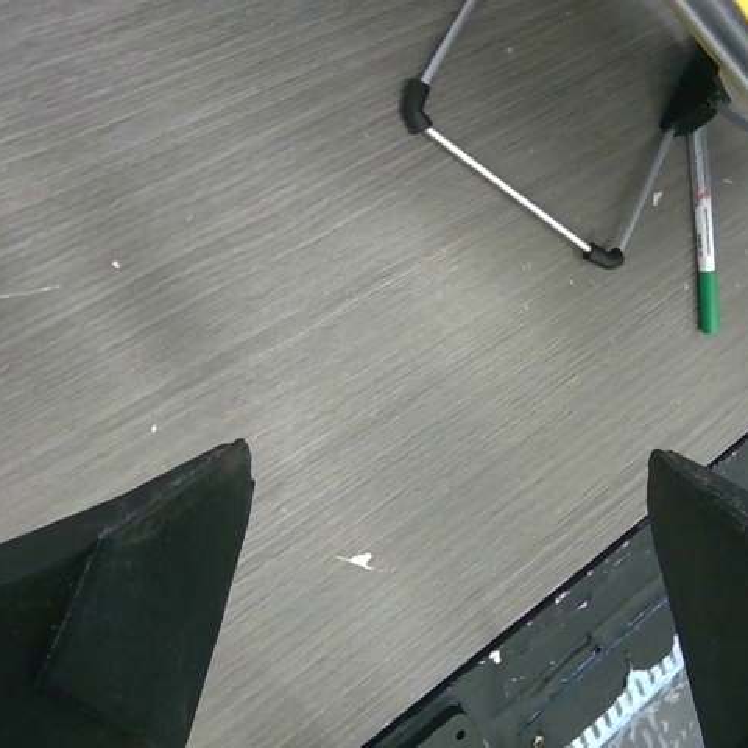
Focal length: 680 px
1. Tell me the distance from the viewpoint to the green marker at column 703, row 217. Report lengths in millimetres.
434
2. Which way is the green marker at column 703, row 217 from the gripper, left or right?
right
